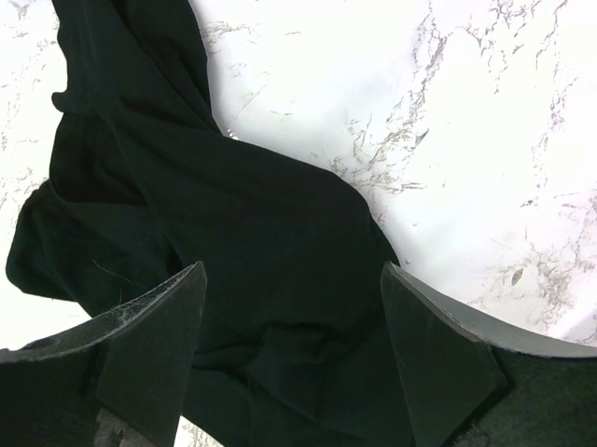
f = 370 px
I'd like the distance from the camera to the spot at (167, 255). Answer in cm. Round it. About 25 cm from the camera.
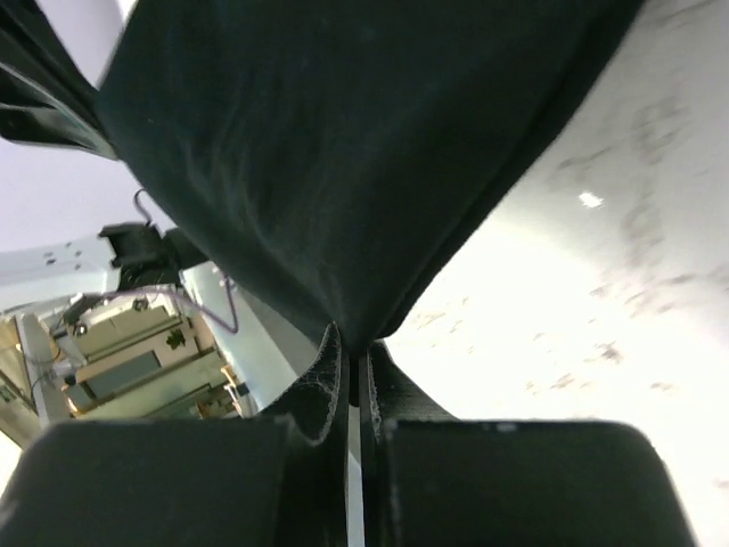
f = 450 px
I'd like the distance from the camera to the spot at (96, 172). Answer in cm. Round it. About 81 cm from the camera.
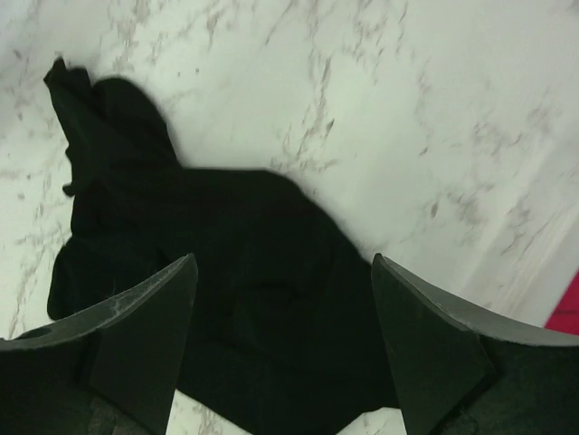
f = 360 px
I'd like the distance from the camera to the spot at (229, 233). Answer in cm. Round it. About 30 cm from the camera.
